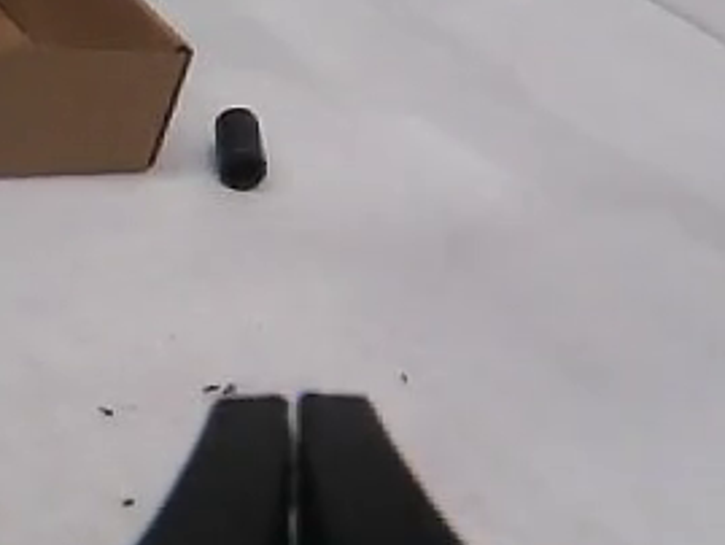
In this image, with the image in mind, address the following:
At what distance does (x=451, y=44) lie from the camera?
0.70 metres

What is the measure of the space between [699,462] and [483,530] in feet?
0.34

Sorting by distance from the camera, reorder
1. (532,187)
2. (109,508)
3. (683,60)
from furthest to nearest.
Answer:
(683,60)
(532,187)
(109,508)

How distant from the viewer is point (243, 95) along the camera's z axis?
1.828ft

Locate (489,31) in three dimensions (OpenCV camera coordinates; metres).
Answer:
(0.072, -0.136, 0.747)

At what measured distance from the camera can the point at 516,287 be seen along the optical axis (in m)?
0.51

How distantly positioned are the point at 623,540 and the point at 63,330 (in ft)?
0.57

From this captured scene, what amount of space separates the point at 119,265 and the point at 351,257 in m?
0.09

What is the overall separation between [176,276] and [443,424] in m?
0.10

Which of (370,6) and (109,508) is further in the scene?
(370,6)

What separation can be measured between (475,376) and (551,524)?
0.210 feet

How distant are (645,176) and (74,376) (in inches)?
14.07

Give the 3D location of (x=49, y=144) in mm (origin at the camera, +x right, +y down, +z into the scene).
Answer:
(-105, -43, 439)

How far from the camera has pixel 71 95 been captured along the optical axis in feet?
1.41

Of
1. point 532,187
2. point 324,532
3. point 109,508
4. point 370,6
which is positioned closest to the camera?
point 324,532

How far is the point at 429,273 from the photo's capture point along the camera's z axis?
1.609 feet

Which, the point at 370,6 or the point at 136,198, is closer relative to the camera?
the point at 136,198

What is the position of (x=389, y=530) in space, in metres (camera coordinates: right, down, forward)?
(0.002, 0.017, 0.093)

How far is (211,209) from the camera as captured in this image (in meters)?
0.47

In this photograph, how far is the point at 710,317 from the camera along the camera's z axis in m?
0.54

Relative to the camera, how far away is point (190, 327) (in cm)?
40.8

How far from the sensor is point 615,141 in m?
0.67

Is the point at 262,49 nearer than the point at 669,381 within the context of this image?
No
